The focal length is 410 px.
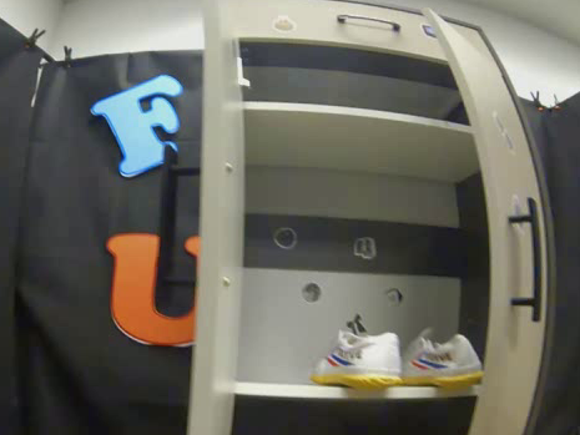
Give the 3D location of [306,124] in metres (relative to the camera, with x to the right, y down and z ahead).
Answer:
(0.032, -0.166, 0.614)

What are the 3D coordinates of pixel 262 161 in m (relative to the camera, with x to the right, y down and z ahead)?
(-0.048, -0.122, 0.764)

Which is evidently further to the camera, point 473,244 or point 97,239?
point 97,239

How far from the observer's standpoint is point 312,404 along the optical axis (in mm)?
652

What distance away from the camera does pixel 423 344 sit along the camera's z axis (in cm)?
54.4

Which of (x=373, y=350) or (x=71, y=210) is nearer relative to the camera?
(x=373, y=350)

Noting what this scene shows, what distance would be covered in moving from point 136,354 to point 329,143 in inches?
26.53

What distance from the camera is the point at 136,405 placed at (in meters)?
0.79

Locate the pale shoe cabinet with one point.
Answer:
(356, 142)

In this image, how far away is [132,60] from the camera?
110.6cm

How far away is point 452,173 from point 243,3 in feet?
1.70

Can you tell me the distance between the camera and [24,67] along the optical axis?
0.89 metres

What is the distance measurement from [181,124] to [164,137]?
67 millimetres

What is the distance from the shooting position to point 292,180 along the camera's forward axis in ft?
2.54

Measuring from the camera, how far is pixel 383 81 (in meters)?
0.71

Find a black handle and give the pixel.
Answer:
[530, 258]

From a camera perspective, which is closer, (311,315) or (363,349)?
(363,349)

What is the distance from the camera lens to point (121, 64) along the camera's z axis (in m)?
1.09

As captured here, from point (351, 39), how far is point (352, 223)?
0.38 meters
